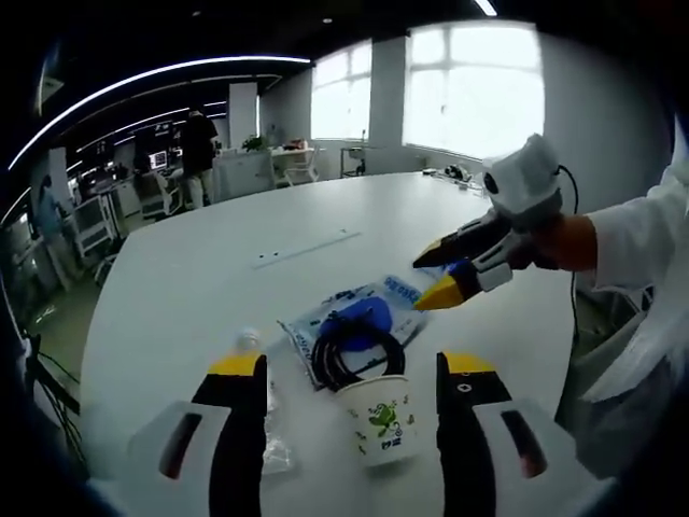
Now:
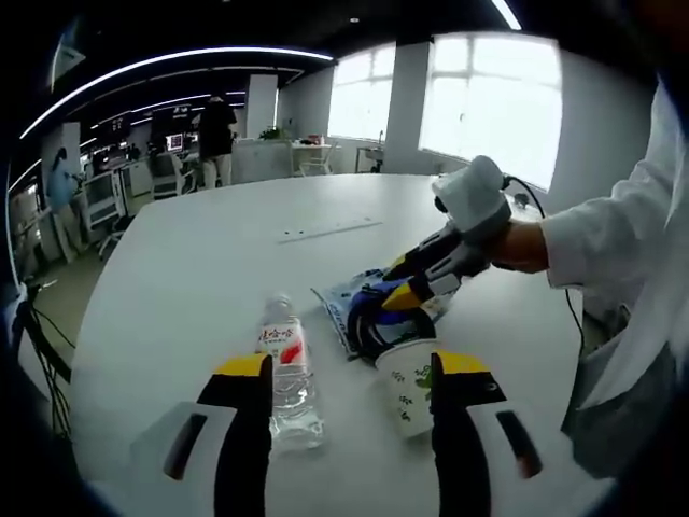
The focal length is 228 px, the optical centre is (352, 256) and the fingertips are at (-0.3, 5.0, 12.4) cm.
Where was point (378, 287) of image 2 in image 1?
[345, 313]
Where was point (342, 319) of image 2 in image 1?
[309, 349]
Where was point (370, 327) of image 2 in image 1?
[336, 356]
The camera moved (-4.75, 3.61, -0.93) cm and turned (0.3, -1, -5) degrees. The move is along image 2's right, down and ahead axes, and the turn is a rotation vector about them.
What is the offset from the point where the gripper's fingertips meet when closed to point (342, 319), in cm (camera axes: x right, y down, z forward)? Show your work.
Match in image 1: (309, 349)
Lens distortion: too large to triangulate
Depth ≈ 27.6 cm
Right of the camera ≈ -1.2 cm
Down from the camera ≈ 7.8 cm
Offset = (right, down, depth) − fingertips = (-1.2, 7.8, 27.6) − (-0.3, 5.0, 12.4) = (-0.9, 2.8, 15.2) cm
Between the fingers? no
